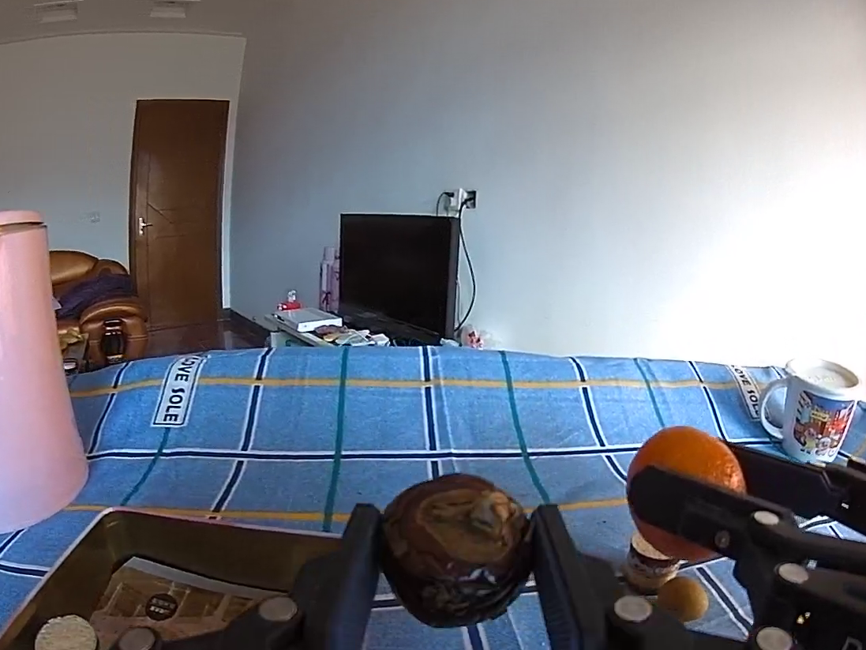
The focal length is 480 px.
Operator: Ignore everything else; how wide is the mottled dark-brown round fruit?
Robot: 3 cm
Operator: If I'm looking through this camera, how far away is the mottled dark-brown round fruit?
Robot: 10 cm
